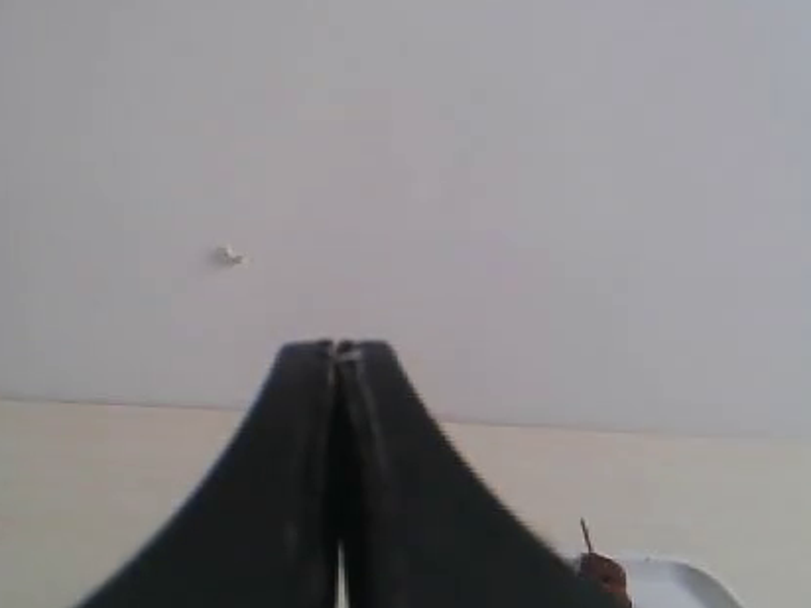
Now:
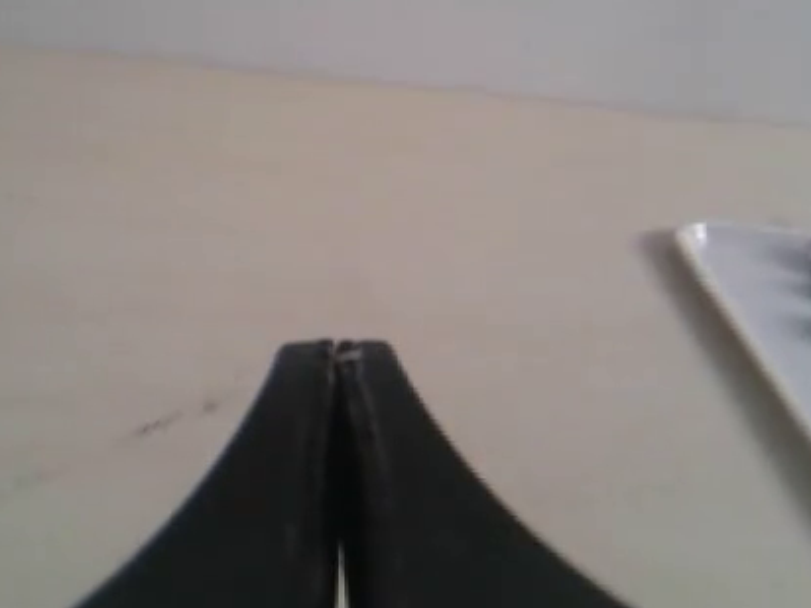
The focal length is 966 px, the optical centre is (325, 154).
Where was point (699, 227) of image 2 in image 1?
hidden
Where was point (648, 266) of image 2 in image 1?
hidden
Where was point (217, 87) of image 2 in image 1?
[12, 419]
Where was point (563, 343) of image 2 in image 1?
out of view
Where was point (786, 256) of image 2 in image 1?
hidden
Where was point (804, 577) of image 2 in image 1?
out of view
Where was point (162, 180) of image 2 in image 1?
out of view
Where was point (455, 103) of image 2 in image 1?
hidden
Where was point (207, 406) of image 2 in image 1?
out of view
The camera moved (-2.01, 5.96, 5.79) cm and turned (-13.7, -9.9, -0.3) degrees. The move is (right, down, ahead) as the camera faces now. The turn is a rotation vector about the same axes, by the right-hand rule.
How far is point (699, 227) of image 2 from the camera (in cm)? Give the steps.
Match in image 1: hidden, so can't triangulate
Depth ≈ 57.6 cm
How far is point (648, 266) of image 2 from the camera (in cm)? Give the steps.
Match in image 1: hidden, so can't triangulate
Depth ≈ 53.7 cm
